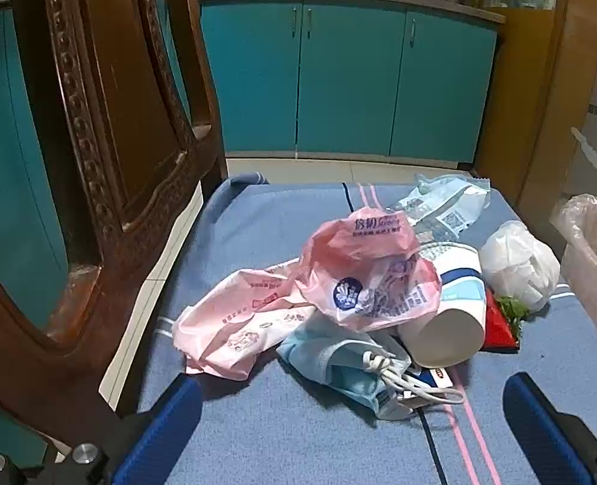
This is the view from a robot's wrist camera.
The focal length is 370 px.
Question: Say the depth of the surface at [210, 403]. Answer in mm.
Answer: ~231 mm

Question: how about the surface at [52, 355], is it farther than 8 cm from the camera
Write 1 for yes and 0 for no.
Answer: 1

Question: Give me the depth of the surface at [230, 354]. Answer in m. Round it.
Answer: ~0.23 m

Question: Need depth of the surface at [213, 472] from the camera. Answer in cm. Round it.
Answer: ~19 cm

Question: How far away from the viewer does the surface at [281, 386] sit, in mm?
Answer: ~243 mm

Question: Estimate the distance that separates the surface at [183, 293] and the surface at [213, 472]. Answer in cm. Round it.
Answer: ~16 cm

